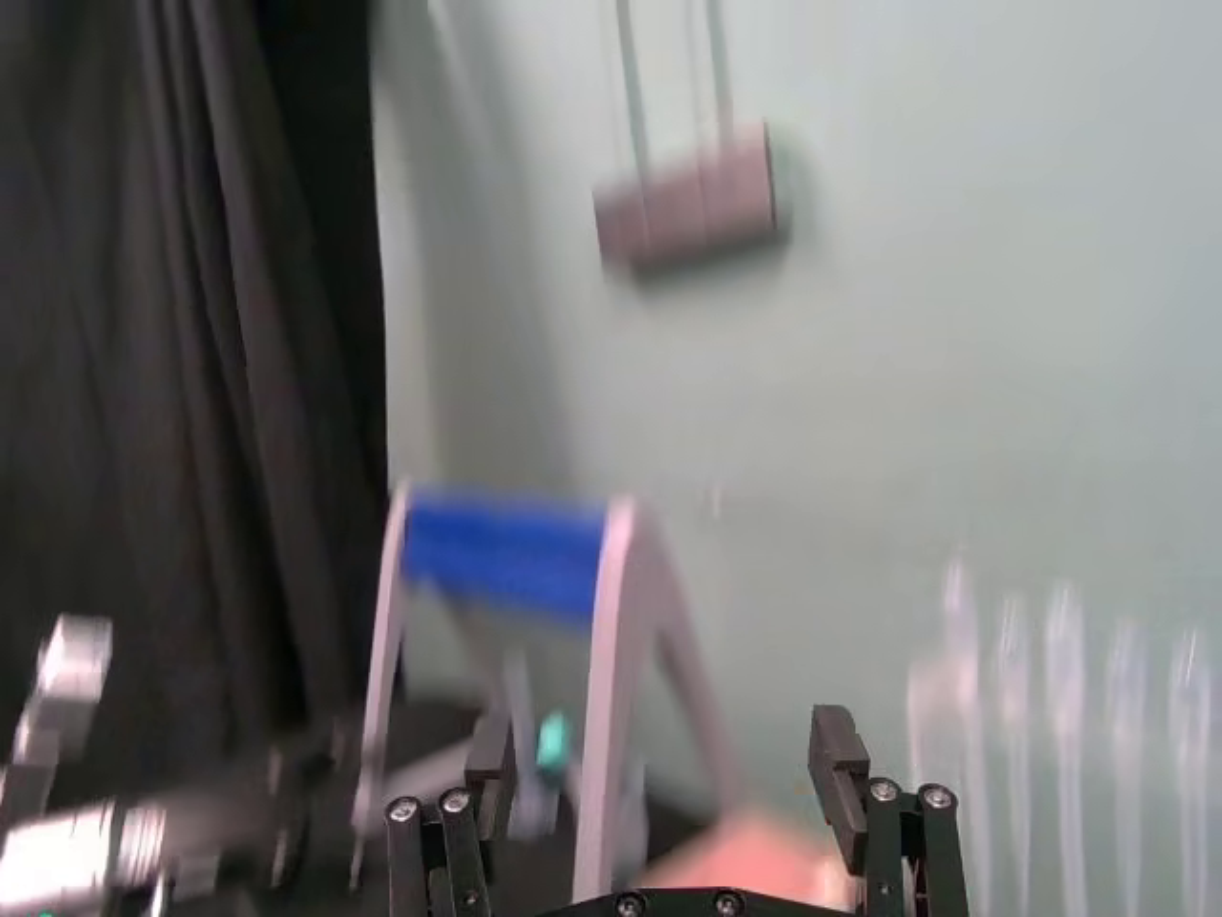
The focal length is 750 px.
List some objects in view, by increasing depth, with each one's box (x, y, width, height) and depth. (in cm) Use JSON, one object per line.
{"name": "clear plastic tube", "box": [1044, 585, 44, 332], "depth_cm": 33.9}
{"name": "clear plastic tube", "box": [995, 596, 36, 321], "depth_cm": 36.0}
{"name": "blue and white stand", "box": [353, 483, 390, 419], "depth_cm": 44.3}
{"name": "clear plastic tube", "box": [1107, 621, 41, 296], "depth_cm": 60.2}
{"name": "black curtain", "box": [0, 0, 386, 800], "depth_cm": 103.3}

